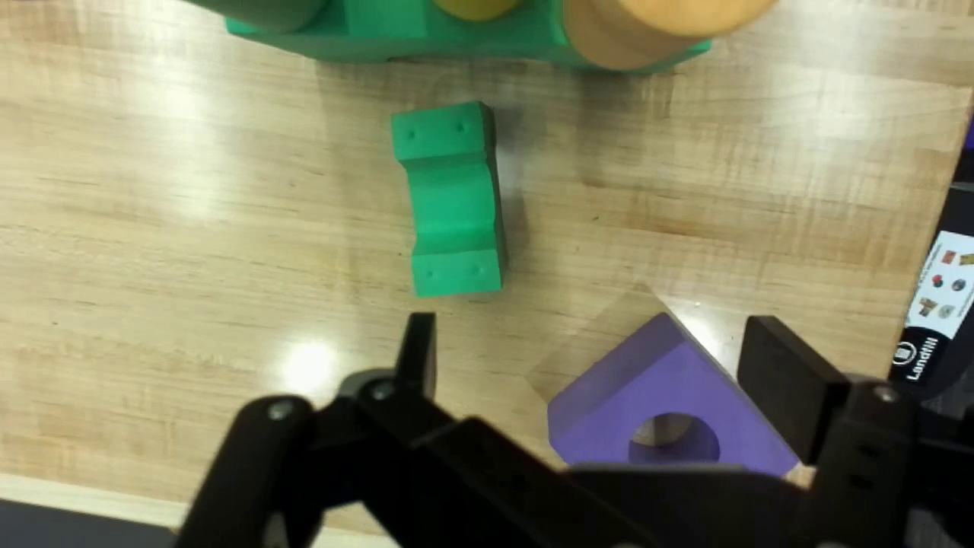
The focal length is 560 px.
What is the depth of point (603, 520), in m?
0.073
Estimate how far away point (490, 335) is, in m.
0.280
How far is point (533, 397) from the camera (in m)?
0.287
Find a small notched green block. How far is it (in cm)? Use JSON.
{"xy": [444, 145], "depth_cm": 22.2}
